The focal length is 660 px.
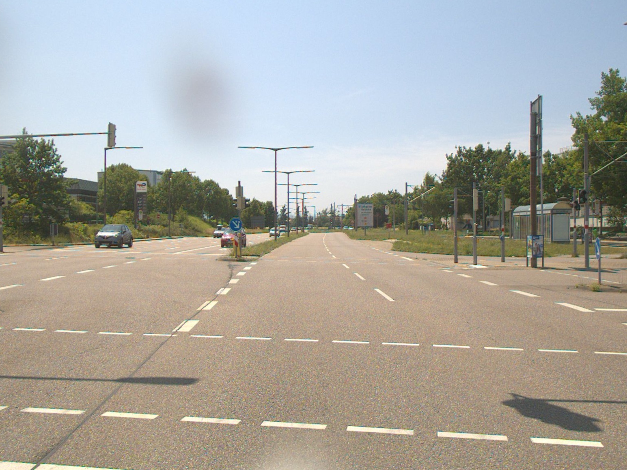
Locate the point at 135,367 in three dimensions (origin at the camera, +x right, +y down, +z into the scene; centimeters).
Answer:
(-195, 138, 721)

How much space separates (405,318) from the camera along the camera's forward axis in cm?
1143

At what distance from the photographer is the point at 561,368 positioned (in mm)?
7388

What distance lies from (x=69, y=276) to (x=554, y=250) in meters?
29.8

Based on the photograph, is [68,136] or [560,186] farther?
[560,186]

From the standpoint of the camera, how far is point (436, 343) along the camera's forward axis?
8.86m

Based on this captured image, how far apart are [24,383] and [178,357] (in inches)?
71.3

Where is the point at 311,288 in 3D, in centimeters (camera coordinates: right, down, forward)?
(-4, 132, 1702)

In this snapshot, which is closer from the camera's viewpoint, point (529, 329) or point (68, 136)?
point (529, 329)

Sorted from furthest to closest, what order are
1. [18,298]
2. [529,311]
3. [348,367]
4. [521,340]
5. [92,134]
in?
[92,134] > [18,298] > [529,311] > [521,340] > [348,367]

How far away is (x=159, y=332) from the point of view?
9.75m

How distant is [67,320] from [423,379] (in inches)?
260

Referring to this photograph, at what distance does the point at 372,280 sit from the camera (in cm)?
1971

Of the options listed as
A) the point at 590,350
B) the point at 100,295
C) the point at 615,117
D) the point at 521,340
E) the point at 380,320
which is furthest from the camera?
the point at 615,117

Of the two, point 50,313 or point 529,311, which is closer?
point 50,313

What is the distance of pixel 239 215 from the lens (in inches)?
1321

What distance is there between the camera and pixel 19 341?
8.83 meters

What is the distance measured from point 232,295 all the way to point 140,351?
23.0 ft

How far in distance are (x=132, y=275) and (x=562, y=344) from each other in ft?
49.0

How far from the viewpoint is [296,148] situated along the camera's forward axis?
63.9m

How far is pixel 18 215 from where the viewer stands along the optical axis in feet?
177

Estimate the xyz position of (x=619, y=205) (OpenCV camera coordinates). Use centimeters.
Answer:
(2917, -268, 6221)

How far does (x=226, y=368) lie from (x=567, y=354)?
424 cm
